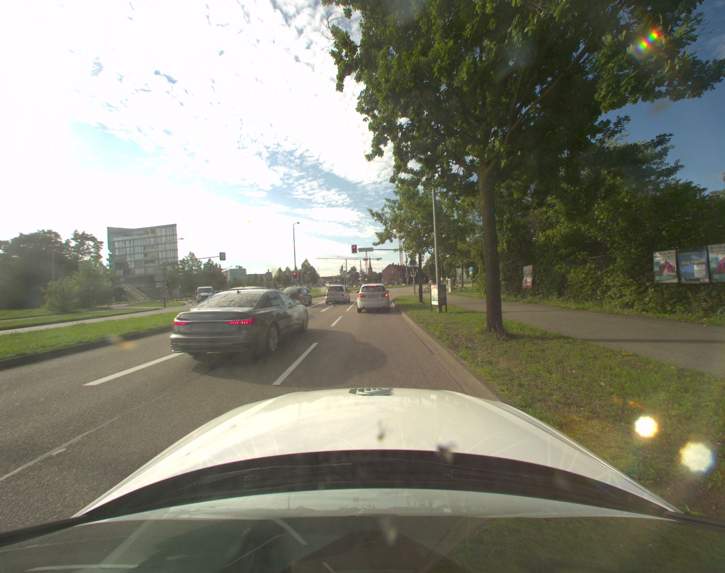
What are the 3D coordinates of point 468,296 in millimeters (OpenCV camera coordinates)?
(7916, 871, 21386)

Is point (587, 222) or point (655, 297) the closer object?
point (655, 297)

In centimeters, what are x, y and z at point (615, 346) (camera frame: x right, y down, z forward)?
(452, 111, 494)

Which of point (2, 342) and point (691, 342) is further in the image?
point (2, 342)

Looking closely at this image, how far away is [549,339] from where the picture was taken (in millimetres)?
5922

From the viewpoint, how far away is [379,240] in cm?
1805

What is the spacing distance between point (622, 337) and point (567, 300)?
19.9 ft

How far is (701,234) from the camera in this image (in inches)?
268

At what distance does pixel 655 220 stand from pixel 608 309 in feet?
9.25

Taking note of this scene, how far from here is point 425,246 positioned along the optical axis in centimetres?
1794

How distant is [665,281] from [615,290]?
161 centimetres

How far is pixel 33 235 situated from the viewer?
52957mm

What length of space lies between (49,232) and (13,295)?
14919 millimetres

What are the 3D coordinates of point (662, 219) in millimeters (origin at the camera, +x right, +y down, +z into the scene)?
(8254, -1808, 7594)

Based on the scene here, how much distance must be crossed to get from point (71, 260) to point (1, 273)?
16.5 m

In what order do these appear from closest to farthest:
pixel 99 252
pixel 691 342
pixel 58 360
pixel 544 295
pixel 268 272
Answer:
1. pixel 691 342
2. pixel 58 360
3. pixel 544 295
4. pixel 268 272
5. pixel 99 252

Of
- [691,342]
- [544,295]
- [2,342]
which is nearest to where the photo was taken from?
[691,342]

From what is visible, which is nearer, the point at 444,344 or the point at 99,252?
the point at 444,344

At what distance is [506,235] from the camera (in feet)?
28.4

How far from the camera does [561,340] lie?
5684mm

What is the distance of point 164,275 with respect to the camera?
32586 mm

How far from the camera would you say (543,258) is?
12835 mm

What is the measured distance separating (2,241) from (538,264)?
325 feet
